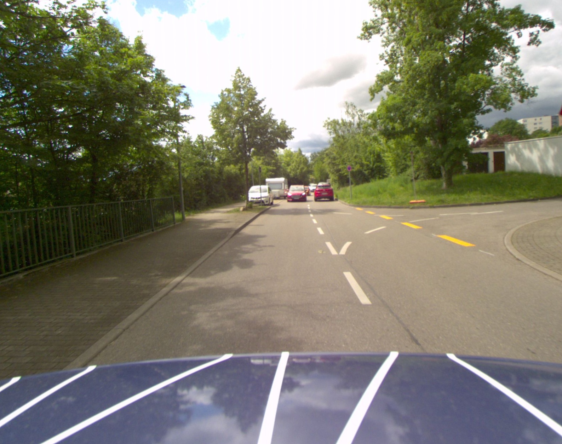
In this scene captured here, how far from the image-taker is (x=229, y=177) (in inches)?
1228

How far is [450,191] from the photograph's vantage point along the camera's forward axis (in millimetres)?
19167

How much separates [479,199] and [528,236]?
32.2ft

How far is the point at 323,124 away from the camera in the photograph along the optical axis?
2835 inches

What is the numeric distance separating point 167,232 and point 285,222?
14.8 ft

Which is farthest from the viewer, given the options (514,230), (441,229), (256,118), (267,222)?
(256,118)

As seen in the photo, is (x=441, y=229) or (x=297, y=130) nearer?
(x=441, y=229)

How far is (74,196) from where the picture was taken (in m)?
9.24

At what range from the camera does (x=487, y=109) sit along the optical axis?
1740cm

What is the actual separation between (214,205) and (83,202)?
56.6 ft

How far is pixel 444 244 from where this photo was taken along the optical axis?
8006mm

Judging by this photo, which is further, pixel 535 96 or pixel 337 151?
pixel 337 151

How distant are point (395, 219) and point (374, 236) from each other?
4104 mm

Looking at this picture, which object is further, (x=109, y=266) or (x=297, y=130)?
(x=297, y=130)

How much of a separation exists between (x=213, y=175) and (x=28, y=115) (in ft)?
56.8

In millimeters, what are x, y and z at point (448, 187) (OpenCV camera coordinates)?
(10647, -2214, 20229)

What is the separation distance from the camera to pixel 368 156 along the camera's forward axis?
38.6 m

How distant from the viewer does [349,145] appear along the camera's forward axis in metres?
40.7

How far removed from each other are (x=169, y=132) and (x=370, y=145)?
101ft

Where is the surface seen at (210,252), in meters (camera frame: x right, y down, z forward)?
(-1.79, 0.75, 8.32)

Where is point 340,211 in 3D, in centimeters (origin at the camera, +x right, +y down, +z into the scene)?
(344, -67, 1860)

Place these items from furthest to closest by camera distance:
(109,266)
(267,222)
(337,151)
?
(337,151) → (267,222) → (109,266)

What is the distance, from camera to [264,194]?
24492 mm
